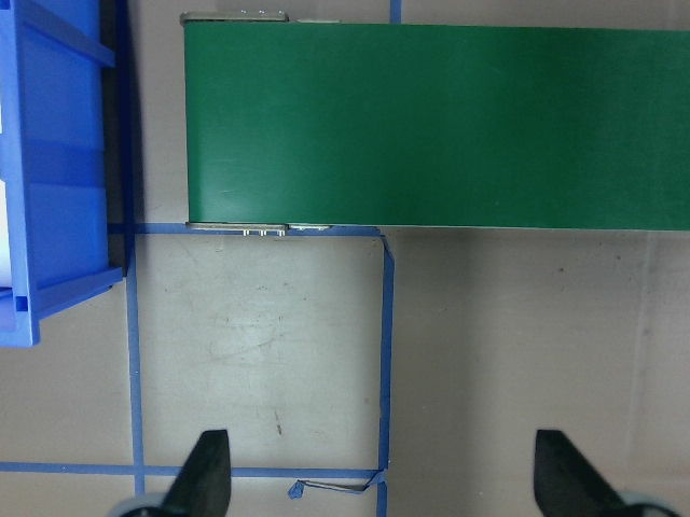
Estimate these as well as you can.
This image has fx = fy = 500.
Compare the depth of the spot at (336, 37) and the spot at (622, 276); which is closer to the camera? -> the spot at (336, 37)
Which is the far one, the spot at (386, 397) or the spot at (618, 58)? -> the spot at (386, 397)
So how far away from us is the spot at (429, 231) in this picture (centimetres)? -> 46 cm
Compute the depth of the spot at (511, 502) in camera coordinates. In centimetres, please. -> 50 cm
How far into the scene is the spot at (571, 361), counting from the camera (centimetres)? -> 48 cm
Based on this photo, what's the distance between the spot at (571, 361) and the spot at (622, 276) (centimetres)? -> 9 cm
